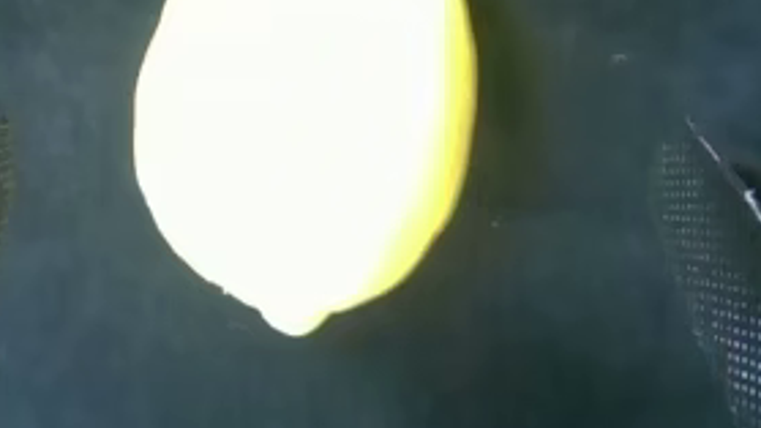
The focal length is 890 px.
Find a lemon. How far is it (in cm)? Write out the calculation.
Pixel: (312, 94)
Edges: (140, 186), (469, 21)
Apparent span = sqrt((469 - 140)^2 + (186 - 21)^2) = 368 px
True span: about 6.5 cm
Depth = focal length * true span / apparent span = 890 * 6.5 / 368 = 15.7 cm
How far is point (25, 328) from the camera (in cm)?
23.4
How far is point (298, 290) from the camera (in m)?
0.16
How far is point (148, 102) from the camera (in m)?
0.16
